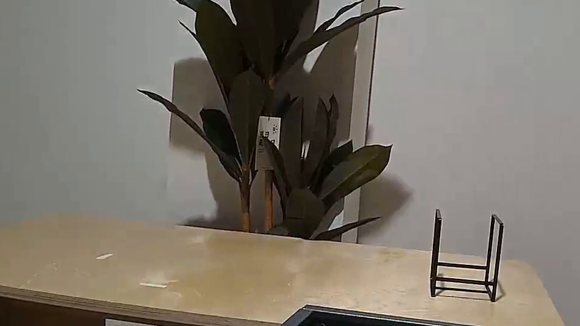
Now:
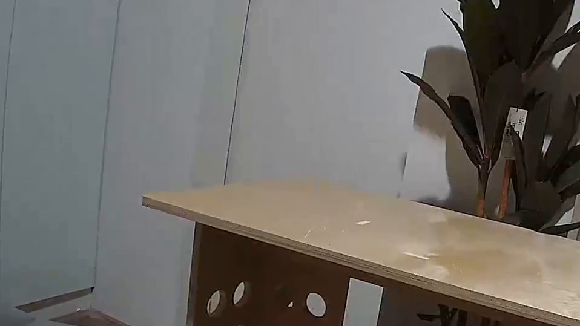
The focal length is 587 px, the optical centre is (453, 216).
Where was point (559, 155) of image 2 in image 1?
[320, 159]
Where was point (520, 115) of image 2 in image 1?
[273, 123]
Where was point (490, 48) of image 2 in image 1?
[227, 57]
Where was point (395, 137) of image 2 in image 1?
[152, 159]
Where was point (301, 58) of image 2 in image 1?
[47, 84]
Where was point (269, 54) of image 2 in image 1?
[13, 83]
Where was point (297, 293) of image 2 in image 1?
out of view
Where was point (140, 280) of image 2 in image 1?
out of view
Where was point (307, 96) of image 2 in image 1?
[58, 124]
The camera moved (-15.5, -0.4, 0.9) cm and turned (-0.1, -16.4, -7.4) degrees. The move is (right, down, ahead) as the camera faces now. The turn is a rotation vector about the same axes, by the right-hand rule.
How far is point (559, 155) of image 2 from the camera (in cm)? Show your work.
Same point in image 1: (320, 159)
Lens distortion: small
Without the rotation = (320, 159) rotated by (0.1, 16.4, 7.4) degrees = (498, 154)
Disparity in x = 498 - 559 = -61 px
Pixels from centre = 498 - 453 = 45 px
Depth = (focal length * move right - pixels from centre * move ahead) / disparity = (587 * (-15.5) - 45 * 0.9) / (-61) = (-9098.5 - 40.5) / (-61) = -9139 / (-61) = 149.8 cm
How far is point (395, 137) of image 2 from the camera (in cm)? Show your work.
Same point in image 1: (152, 159)
Lens distortion: too large to triangulate
Depth by eye ~ 187.9 cm
